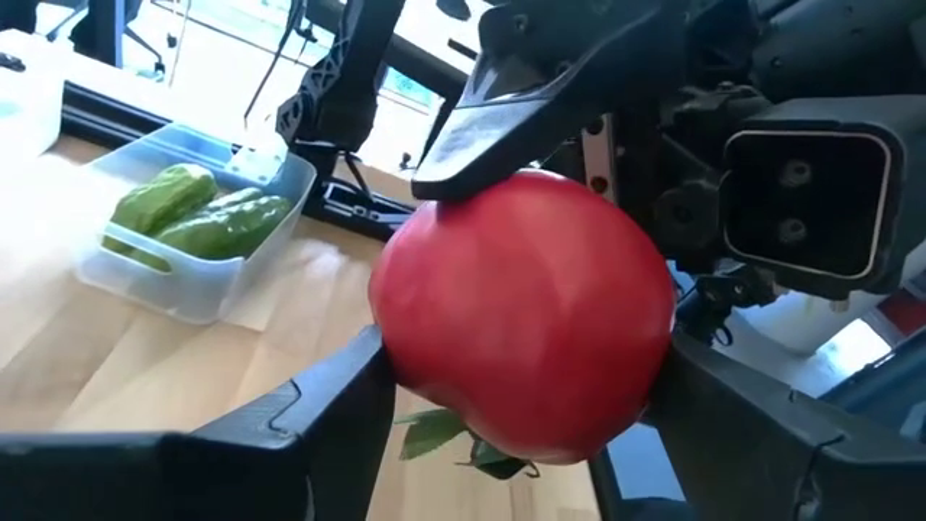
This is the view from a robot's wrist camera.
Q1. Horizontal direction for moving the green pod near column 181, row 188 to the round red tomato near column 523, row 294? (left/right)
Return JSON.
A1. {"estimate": "right"}

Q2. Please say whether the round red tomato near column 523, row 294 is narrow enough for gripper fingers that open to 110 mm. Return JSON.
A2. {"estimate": true}

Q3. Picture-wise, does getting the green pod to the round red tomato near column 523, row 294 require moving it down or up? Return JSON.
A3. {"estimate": "down"}

